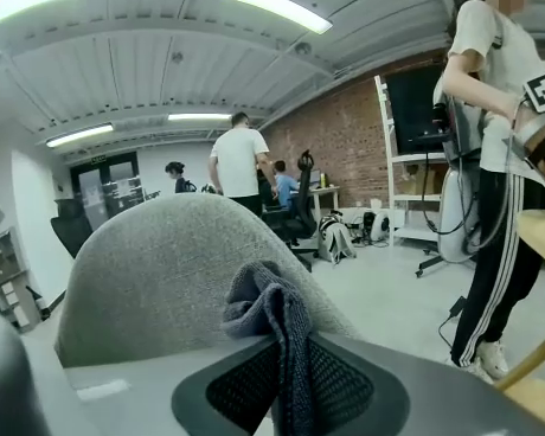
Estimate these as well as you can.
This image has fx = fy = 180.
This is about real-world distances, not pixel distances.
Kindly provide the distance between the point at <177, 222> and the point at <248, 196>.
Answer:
approx. 1.66 m
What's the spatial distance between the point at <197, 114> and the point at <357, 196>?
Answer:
approx. 3.20 m
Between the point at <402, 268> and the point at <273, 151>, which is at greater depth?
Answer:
the point at <273, 151>
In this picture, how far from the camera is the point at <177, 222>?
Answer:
approx. 0.16 m
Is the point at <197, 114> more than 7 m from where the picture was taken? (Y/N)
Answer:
N
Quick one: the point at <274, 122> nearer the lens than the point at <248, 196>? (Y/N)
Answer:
N
